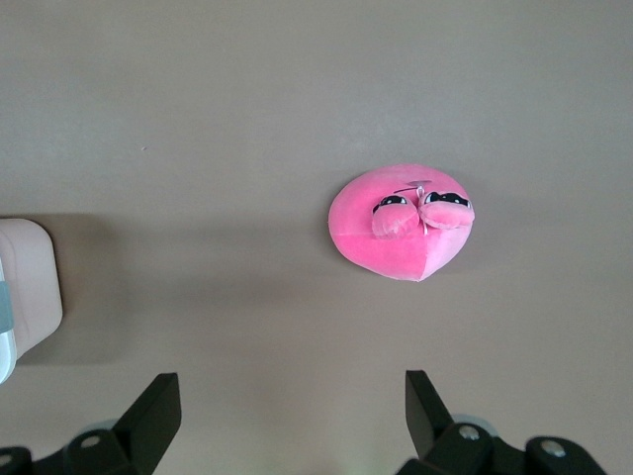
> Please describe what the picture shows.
A pink plush object with a cartoon face lies on a plain grey surface, with a pale rounded object partly visible at the left edge and two black gripper fingers at the bottom.
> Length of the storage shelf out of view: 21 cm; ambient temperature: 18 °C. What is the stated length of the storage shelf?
21 cm.
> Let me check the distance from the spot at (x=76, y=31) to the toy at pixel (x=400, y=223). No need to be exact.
55 cm
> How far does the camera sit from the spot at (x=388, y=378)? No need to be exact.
63 cm
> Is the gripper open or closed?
Open.
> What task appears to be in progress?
Possibly picking up an object.
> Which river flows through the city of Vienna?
The Danube flows through Vienna.
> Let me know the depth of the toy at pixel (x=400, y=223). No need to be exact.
39 cm
